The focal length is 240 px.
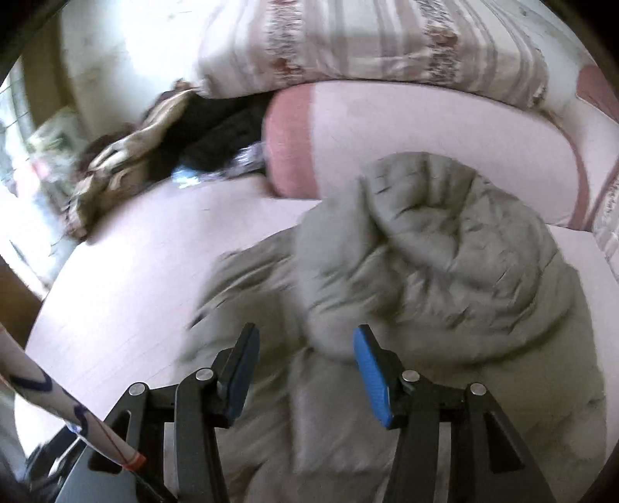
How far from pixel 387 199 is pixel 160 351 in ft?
0.952

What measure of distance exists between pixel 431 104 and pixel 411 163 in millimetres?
250

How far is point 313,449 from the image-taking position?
0.115 metres

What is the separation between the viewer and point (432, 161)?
19.3cm

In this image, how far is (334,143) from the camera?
0.359m

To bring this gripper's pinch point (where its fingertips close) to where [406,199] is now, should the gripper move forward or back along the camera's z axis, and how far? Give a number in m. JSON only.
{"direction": "forward", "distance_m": 0.045}

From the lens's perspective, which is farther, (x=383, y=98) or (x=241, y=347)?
(x=383, y=98)

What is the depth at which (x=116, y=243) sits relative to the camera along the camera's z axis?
38.0 centimetres

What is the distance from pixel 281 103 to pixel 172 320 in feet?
1.401

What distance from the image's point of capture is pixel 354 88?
333 mm

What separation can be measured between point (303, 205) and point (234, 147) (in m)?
0.224

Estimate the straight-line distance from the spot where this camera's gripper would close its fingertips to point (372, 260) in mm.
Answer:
66

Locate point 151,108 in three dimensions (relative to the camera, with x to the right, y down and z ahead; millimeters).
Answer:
(-469, -480, 484)

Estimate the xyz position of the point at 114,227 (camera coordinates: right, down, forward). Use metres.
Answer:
(-0.454, -0.092, 0.420)

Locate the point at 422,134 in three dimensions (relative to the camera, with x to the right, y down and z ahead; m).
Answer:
(0.193, -0.221, 0.318)

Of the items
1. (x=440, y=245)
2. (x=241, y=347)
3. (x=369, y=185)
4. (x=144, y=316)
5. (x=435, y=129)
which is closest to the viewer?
(x=241, y=347)

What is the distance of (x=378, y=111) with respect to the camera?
325 millimetres

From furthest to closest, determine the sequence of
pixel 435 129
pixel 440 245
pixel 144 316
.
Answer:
pixel 435 129 > pixel 144 316 > pixel 440 245

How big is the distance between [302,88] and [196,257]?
0.369 meters

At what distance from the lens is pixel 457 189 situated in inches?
7.12

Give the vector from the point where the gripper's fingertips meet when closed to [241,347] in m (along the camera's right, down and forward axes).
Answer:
(-0.028, -0.003, -0.038)

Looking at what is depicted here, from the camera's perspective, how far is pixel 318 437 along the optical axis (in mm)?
119

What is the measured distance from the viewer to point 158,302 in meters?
0.280

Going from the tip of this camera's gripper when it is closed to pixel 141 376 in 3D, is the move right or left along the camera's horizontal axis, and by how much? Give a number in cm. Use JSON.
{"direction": "left", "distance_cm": 19.6}

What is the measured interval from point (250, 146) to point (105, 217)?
1.448 ft

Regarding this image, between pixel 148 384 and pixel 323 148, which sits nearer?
pixel 148 384
